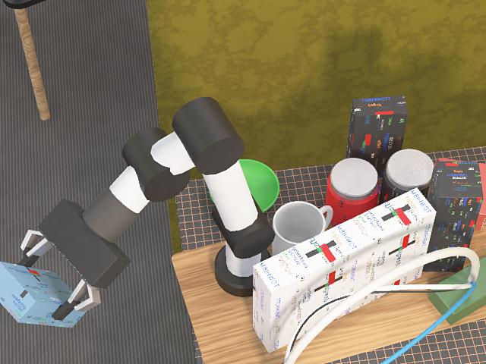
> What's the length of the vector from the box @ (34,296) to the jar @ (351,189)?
Roughly 0.57 m.
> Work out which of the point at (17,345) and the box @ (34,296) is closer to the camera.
The box @ (34,296).
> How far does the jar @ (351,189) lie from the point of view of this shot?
Roughly 1.84 m.
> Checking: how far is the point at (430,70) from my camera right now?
Roughly 2.35 m.
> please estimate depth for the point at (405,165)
Roughly 1.83 m.
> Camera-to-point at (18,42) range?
Roughly 3.26 m.
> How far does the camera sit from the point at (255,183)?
Roughly 1.98 m.
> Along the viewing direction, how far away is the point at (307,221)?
Roughly 1.87 m.
